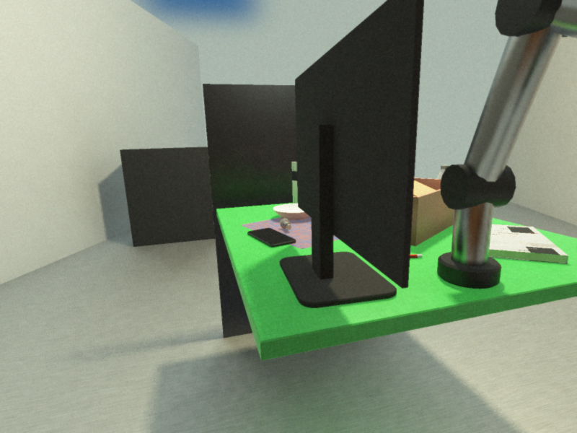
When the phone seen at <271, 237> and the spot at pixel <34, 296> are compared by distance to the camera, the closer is the phone seen at <271, 237>.
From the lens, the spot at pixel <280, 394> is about 1.196 m away.
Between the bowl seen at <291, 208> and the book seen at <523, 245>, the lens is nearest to the book.
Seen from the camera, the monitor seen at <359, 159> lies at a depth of 0.450 m.
